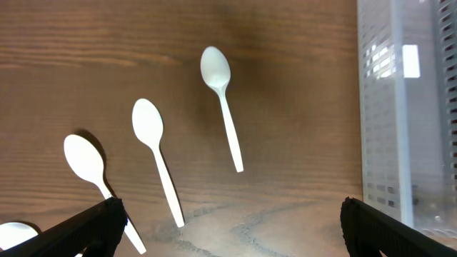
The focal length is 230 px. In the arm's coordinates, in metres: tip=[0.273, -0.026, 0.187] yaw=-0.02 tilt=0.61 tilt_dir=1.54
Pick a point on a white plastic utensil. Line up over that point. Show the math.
White plastic utensil: pixel (215, 67)
Where the gripper would land: (227, 180)
Error right in the image ≈ -0.018 m
Error up in the image ≈ 0.145 m
Image right, in the arm's axes = (cos(yaw), sin(yaw)) = (cos(-0.02), sin(-0.02)) = (1.000, -0.020)
Image up, in the arm's axes = (-sin(yaw), cos(yaw)) = (0.020, 1.000)
Move = error right × image right + error up × image up = -0.018 × (1.000, -0.020) + 0.145 × (0.020, 1.000) = (-0.015, 0.145) m
New position = tip + move = (0.273, -0.026) + (-0.015, 0.145) = (0.258, 0.119) m
Distance to move = √((-0.015)² + 0.145²) = 0.146 m
Already lined up (within 0.02 m)? 0.146 ≥ 0.02, so no
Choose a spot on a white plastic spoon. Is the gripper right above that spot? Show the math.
White plastic spoon: pixel (83, 156)
Where the gripper would land: (227, 180)
Error right in the image ≈ -0.180 m
Error up in the image ≈ 0.026 m
Image right, in the arm's axes = (cos(yaw), sin(yaw)) = (cos(-0.02), sin(-0.02)) = (1.000, -0.020)
Image up, in the arm's axes = (-sin(yaw), cos(yaw)) = (0.020, 1.000)
Move = error right × image right + error up × image up = -0.180 × (1.000, -0.020) + 0.026 × (0.020, 1.000) = (-0.179, 0.030) m
New position = tip + move = (0.273, -0.026) + (-0.179, 0.030) = (0.094, 0.004) m
Distance to move = √((-0.179)² + 0.030²) = 0.181 m
Lined up (within 0.02 m)? 0.181 ≥ 0.02, so no
